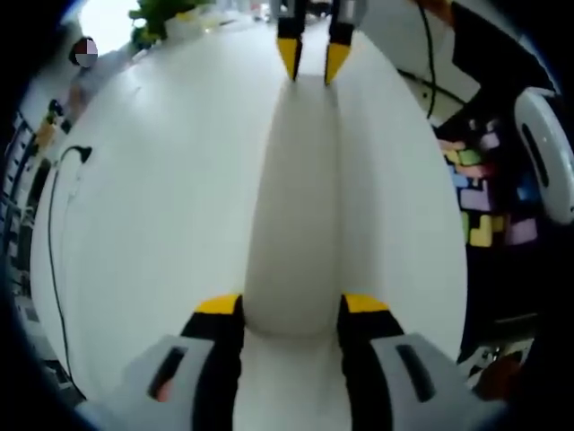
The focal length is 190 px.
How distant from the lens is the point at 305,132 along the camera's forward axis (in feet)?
0.430

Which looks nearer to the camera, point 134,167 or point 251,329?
point 251,329

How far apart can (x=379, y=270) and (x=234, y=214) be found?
12.1 cm

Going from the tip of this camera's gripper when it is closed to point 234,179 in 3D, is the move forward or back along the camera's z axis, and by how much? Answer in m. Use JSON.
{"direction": "forward", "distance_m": 0.031}

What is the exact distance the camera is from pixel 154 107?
209 mm

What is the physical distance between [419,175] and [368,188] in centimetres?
6.7

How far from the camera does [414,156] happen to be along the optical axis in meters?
0.166

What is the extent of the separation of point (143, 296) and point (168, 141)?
17.2 cm

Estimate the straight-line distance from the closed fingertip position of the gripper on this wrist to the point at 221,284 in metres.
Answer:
0.049

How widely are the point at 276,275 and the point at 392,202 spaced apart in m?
0.116

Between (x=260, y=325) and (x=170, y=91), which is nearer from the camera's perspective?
(x=260, y=325)

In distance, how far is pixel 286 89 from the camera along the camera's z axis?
155 millimetres

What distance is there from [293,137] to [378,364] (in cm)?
14.0

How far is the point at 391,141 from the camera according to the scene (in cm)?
17.2

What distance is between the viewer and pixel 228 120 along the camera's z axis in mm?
183

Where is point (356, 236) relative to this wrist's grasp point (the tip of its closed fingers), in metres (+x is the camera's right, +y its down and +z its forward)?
(0.052, -0.033, 0.013)

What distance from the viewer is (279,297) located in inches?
3.68

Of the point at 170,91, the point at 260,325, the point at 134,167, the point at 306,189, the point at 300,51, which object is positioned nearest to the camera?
the point at 260,325

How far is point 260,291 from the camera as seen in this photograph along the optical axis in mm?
95

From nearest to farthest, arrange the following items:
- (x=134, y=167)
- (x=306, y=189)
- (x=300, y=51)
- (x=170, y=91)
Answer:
(x=306, y=189), (x=300, y=51), (x=134, y=167), (x=170, y=91)

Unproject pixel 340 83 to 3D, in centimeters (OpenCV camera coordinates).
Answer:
(6.7, -18.2, 21.1)

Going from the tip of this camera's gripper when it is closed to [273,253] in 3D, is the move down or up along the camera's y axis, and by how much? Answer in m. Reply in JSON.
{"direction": "up", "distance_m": 0.028}

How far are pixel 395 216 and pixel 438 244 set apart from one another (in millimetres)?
54

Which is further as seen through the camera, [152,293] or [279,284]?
[152,293]

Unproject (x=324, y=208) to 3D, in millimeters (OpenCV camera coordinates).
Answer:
(19, -3, 110)

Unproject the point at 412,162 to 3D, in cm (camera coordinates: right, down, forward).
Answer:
(12.6, -5.4, 16.3)

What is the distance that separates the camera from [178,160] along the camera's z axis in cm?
16.5
